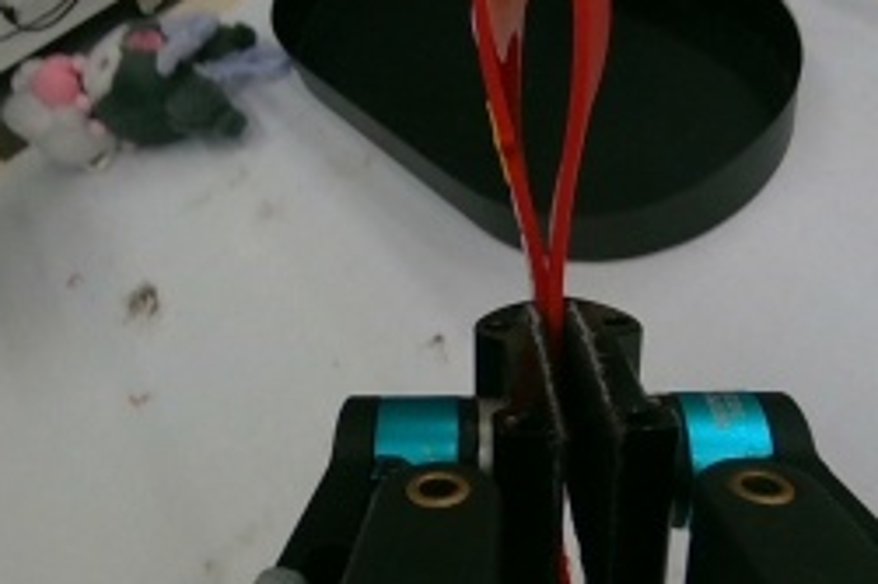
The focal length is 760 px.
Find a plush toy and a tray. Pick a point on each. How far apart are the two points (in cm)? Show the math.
Plush toy: pixel (141, 92), depth ≈ 38.5 cm
Tray: pixel (372, 8), depth ≈ 43.2 cm
Offset across the image ≈ 12.8 cm
Depth offset = 43.2 - 38.5 = 4.7 cm
Total distance = sqrt(offset across the image^2 + depth offset^2) = sqrt(12.8^2 + 4.7^2) = 13.6 cm
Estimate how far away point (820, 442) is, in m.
0.238
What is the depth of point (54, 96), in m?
0.394
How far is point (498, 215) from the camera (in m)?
0.296
